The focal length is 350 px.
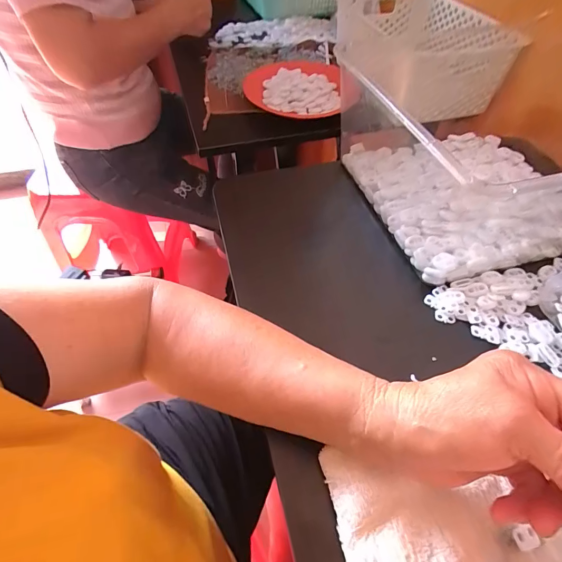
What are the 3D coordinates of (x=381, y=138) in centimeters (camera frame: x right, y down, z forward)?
(16.7, -23.8, 58.8)

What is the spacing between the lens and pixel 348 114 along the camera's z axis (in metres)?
0.553

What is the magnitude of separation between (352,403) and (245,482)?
14.64 inches

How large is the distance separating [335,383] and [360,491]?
0.249 ft

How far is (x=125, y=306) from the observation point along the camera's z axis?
0.271m

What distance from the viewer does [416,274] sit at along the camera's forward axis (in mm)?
384

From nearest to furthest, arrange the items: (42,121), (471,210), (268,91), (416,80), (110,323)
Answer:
1. (110,323)
2. (471,210)
3. (416,80)
4. (268,91)
5. (42,121)

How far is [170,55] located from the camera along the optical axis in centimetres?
78.9

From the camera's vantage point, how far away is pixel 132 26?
0.555 m

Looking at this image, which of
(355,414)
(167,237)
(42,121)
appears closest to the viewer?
(355,414)

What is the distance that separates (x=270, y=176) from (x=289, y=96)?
191 mm

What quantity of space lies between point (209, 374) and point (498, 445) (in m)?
0.181

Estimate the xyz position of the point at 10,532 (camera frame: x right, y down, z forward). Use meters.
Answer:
(-0.121, 0.112, 0.158)

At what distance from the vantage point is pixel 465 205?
41.5 cm

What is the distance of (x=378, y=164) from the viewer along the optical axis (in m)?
0.486

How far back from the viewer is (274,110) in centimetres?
56.8

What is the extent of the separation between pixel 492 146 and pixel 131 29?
0.580 m

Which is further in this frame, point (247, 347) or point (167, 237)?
point (167, 237)

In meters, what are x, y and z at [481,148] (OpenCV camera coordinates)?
(0.294, -0.194, 0.519)

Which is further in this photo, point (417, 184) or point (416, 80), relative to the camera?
point (416, 80)

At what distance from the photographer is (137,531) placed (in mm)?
215

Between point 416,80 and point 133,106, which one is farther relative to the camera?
point 133,106

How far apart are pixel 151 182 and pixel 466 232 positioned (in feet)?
2.168
